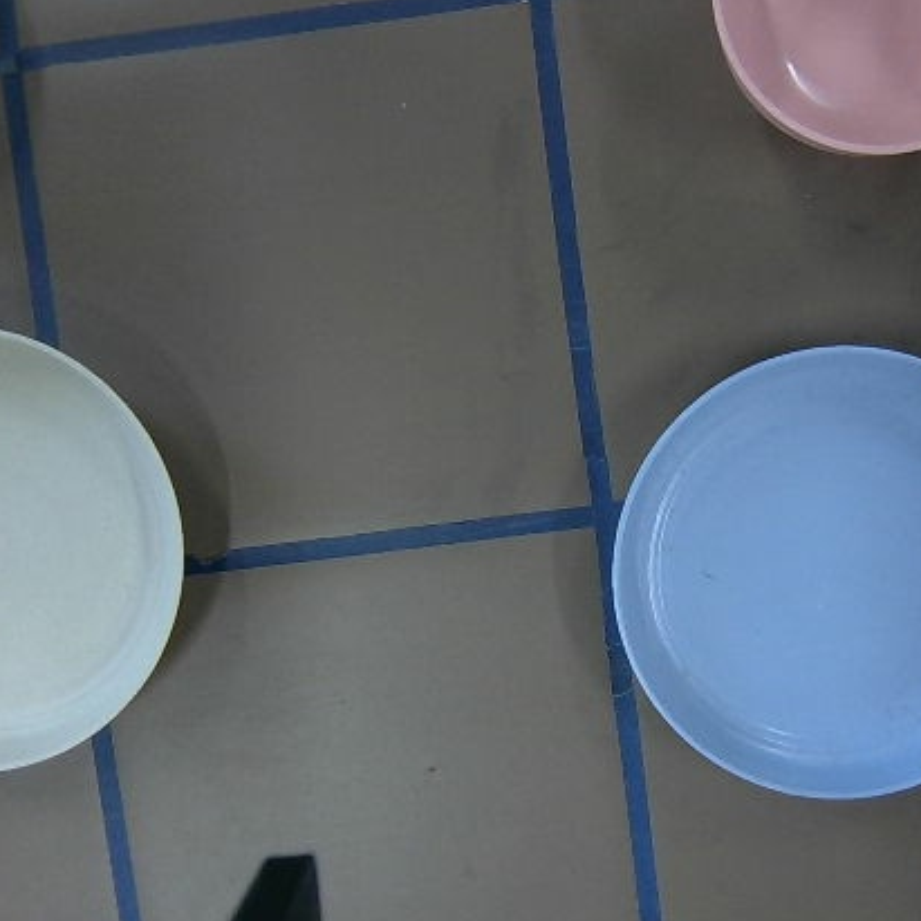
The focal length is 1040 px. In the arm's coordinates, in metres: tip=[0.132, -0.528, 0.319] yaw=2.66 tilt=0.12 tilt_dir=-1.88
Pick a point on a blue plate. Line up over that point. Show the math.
Blue plate: pixel (839, 570)
Going straight down, the gripper lands at: (597, 624)
Error right in the image ~ 0.110 m
Error up in the image ~ 0.024 m
Image right, in the arm's axes = (cos(yaw), sin(yaw)) = (cos(2.66), sin(2.66)) = (-0.886, 0.463)
Image up, in the arm's axes = (-sin(yaw), cos(yaw)) = (-0.463, -0.886)
Move = error right * image right + error up * image up = 0.110 * (-0.886, 0.463) + 0.024 * (-0.463, -0.886) = (-0.109, 0.030) m
Goal = tip + move = (0.132, -0.528) + (-0.109, 0.030) = (0.023, -0.498) m
Length of the move = sqrt((-0.109)**2 + 0.030**2) = 0.113 m
Lined up already (within 0.02 m)? 0.113 >= 0.02, so no
